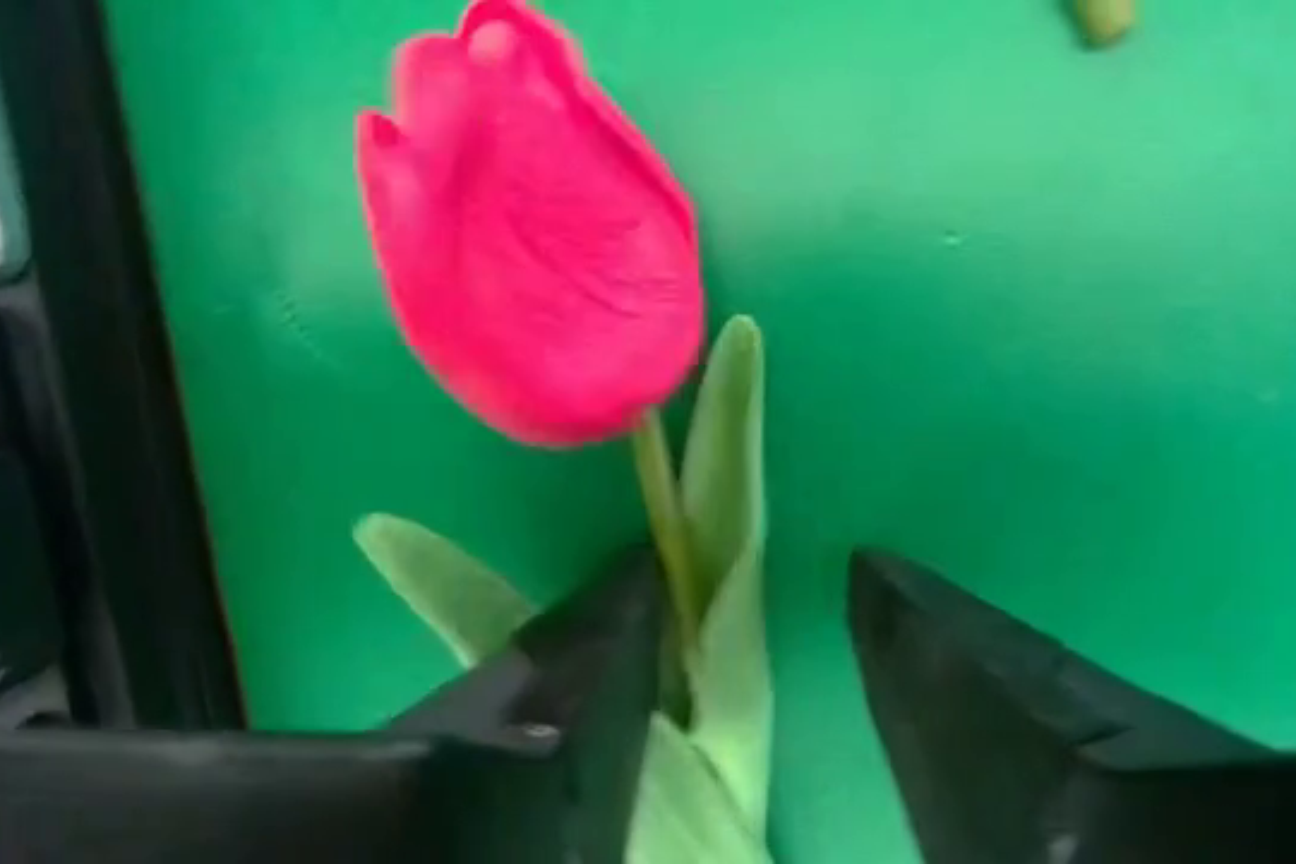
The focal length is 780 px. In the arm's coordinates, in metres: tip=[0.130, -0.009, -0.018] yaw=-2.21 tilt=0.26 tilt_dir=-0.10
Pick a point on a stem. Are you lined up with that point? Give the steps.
Stem: at (651, 452)
Going straight down, the gripper lands at: (739, 576)
Gap right in the picture ≈ -0.010 m
Gap up in the picture ≈ 0.020 m
Picture right, in the arm's axes = (cos(yaw), sin(yaw)) = (cos(-2.21), sin(-2.21)) = (-0.597, -0.803)
Picture up, in the arm's axes = (-sin(yaw), cos(yaw)) = (0.803, -0.597)
Move = gap right × picture right + gap up × picture up = -0.010 × (-0.597, -0.803) + 0.020 × (0.803, -0.597) = (0.022, -0.004) m
New position = tip + move = (0.130, -0.009) + (0.022, -0.004) = (0.152, -0.013) m
Distance to move = √(0.022² + (-0.004)²) = 0.022 m
Lined up (within 0.02 m)? 0.022 ≥ 0.02, so no
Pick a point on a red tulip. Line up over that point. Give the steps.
Red tulip: at (529, 207)
Going straight down, the gripper lands at: (739, 576)
Gap right in the picture ≈ -0.020 m
Gap up in the picture ≈ 0.046 m
Picture right, in the arm's axes = (cos(yaw), sin(yaw)) = (cos(-2.21), sin(-2.21)) = (-0.597, -0.803)
Picture up, in the arm's axes = (-sin(yaw), cos(yaw)) = (0.803, -0.597)
Move = gap right × picture right + gap up × picture up = -0.020 × (-0.597, -0.803) + 0.046 × (0.803, -0.597) = (0.049, -0.011) m
New position = tip + move = (0.130, -0.009) + (0.049, -0.011) = (0.179, -0.020) m
Distance to move = √(0.049² + (-0.011)²) = 0.050 m
Already lined up (within 0.02 m)? 0.050 ≥ 0.02, so no
